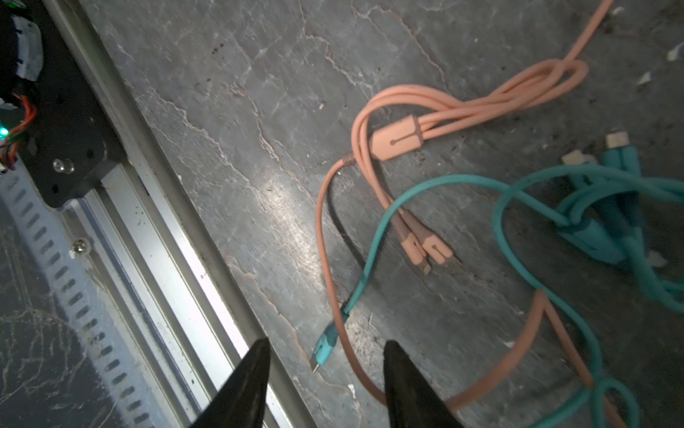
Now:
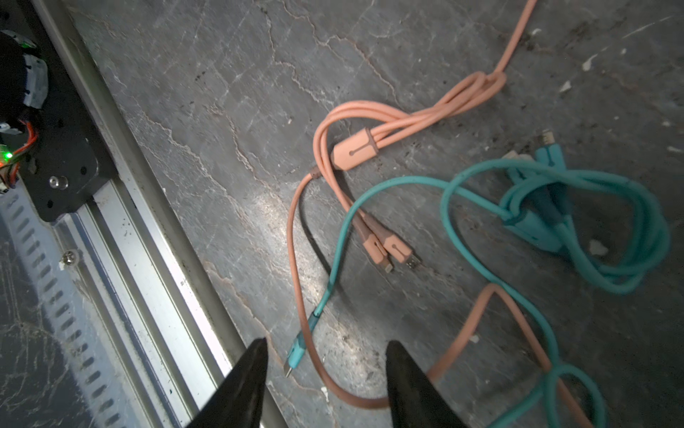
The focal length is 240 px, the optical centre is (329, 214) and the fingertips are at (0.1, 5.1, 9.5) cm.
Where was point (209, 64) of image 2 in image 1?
[228, 34]
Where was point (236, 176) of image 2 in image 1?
[260, 165]
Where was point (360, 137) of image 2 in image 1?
[405, 125]
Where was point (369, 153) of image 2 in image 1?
[412, 144]
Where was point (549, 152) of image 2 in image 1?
[622, 155]
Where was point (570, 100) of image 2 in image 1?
[648, 94]
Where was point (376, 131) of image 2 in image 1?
[423, 120]
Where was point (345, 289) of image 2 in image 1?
[377, 290]
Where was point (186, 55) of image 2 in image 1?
[201, 23]
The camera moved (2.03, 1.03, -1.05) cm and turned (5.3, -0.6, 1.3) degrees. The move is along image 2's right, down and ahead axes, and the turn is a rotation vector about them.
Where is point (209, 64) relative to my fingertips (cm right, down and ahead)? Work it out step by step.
Same point in image 1: (228, 34)
Lens distortion: small
Without the rotation = (228, 34) rotated by (-5.3, 0.6, -1.3) degrees = (233, 69)
Shift in x = 233 - 209 = 24 px
Pixels from centre = 233 - 329 = -96 px
Depth = (focal length · move right - pixels from centre · move ahead) / shift = (240 · 2.03 - (-96) · (-1.05)) / 24 = (487.2 - 100.8) / 24 = 386.4 / 24 = 16.1 cm
Right of the camera ≈ -8.0 cm
Down from the camera ≈ -9.4 cm
Offset = (right, down, depth) - fingertips = (-8.0, -9.4, 16.1) - (0.1, 5.1, 9.5) = (-8.1, -14.5, 6.6) cm
If I closed now, would that point be between the fingertips? no
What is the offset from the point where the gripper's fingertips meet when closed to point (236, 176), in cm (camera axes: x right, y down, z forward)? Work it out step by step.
Same point in image 1: (260, 165)
Lens distortion: small
Without the rotation = (260, 165) rotated by (-5.3, 0.6, -1.3) degrees = (263, 189)
Shift in x = 263 - 236 = 27 px
Pixels from centre = 263 - 329 = -66 px
Depth = (focal length · move right - pixels from centre · move ahead) / shift = (240 · 2.03 - (-66) · (-1.05)) / 27 = (487.2 - 69.3) / 27 = 417.9 / 27 = 15.5 cm
Right of the camera ≈ -6.0 cm
Down from the camera ≈ -2.3 cm
Offset = (right, down, depth) - fingertips = (-6.0, -2.3, 15.5) - (0.1, 5.1, 9.5) = (-6.1, -7.4, 6.0) cm
If I closed now, would that point be between the fingertips? no
